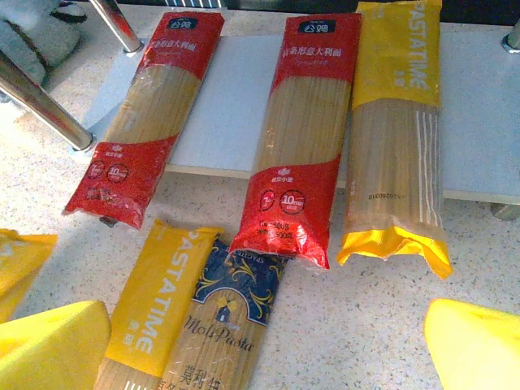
In photo terms, if a rope tied to the yellow pack at (150,310) is pulled rightwards, does the yellow pack at (150,310) move away from the centre or toward the centre?
A. toward the centre
B. away from the centre
Answer: A
Which side edge of the image, right or left, would the red pack at (116,188) reach if pushed sideways along the longest route out?
A. right
B. left
Answer: A
Which way should the gripper move sideways to back away from the yellow pack at (150,310), right or left, from the camera's view?
A. left
B. right
Answer: B
